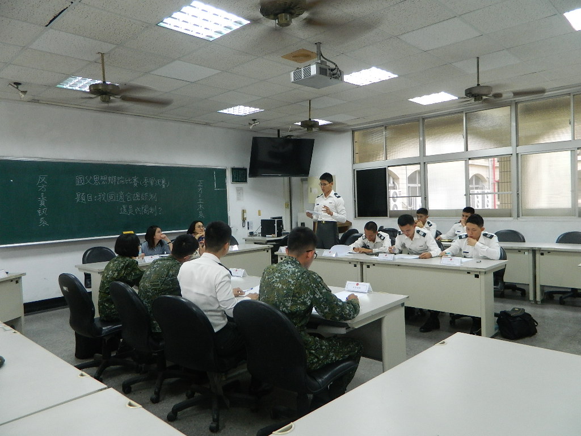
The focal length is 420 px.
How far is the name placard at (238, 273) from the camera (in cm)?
419.6
